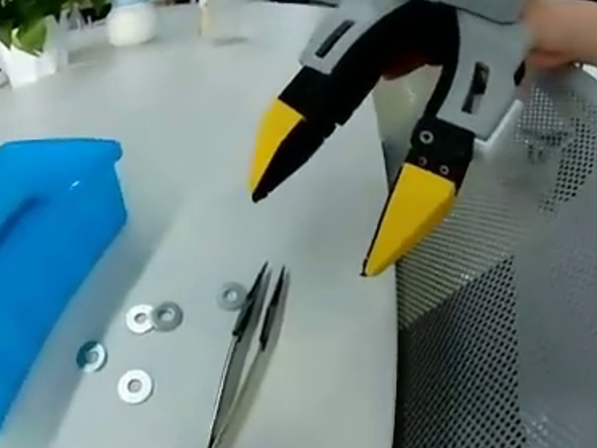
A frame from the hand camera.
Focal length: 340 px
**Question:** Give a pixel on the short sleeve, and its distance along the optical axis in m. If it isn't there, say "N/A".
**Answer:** N/A

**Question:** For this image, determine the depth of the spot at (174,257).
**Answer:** 0.179 m

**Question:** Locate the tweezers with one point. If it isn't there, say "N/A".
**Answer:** (241,376)

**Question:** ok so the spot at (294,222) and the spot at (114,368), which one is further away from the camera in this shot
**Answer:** the spot at (294,222)

